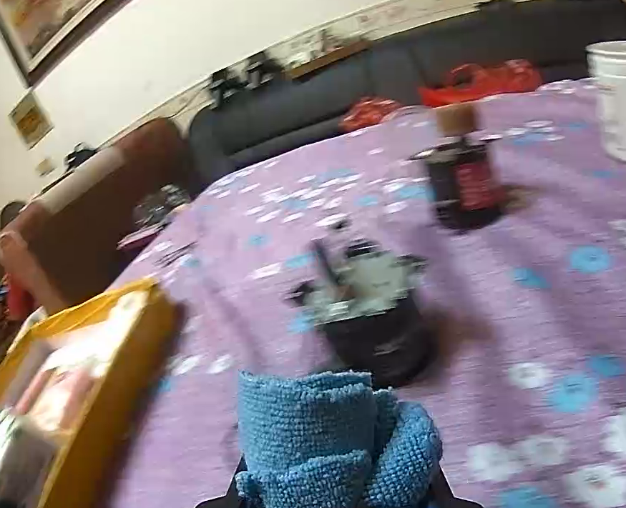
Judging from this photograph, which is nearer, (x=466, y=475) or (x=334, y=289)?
(x=466, y=475)

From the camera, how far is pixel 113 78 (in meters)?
1.92

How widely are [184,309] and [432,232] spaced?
245 millimetres

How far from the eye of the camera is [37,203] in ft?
4.26

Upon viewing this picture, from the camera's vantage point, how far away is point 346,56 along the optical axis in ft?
4.80

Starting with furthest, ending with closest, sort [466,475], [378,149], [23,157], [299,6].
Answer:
[23,157] > [299,6] > [378,149] > [466,475]

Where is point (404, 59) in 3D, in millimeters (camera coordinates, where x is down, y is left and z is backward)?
(-679, -296, -1382)

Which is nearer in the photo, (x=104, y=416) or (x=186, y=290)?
(x=104, y=416)

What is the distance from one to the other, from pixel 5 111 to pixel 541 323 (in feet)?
9.75

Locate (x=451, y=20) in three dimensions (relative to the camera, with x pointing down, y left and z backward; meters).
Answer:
(-0.872, -0.473, -1.377)

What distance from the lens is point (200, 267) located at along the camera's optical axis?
49.1 centimetres

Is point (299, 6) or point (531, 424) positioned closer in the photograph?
point (531, 424)

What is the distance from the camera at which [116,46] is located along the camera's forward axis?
1.82 meters

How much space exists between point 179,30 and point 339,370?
1.95m

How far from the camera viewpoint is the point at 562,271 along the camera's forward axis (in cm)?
24.8

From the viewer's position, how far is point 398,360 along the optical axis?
225mm

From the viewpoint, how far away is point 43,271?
1.26 m

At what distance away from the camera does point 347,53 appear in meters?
1.45

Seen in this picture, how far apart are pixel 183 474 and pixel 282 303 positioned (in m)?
0.16

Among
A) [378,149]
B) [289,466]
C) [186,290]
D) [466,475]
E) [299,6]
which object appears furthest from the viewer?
[299,6]

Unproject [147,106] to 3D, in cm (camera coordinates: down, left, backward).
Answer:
(-75.4, 79.9, -197.7)

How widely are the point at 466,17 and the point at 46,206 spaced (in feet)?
5.14

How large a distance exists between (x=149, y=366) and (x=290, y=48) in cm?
163.8
